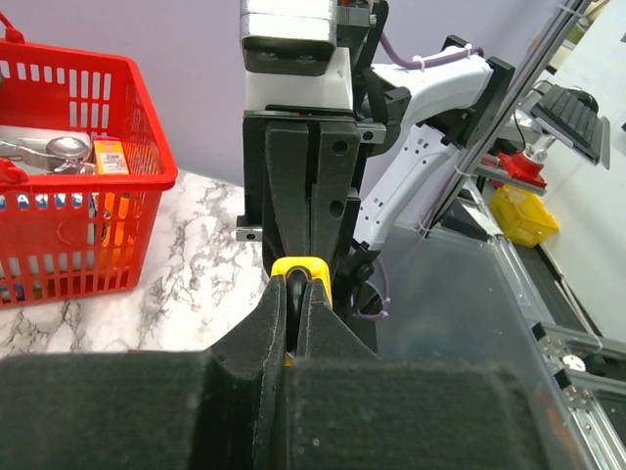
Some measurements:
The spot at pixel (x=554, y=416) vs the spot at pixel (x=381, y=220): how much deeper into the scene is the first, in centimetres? It's 8.7 cm farther away.
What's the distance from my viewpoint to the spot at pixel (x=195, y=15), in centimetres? Estimated at 66.8 cm.
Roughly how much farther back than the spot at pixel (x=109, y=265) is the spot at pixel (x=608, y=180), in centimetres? Close to 190.5 cm.
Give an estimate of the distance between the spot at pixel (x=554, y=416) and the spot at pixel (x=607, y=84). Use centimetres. Around 268.7 cm, point to point.
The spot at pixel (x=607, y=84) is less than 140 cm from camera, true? No.
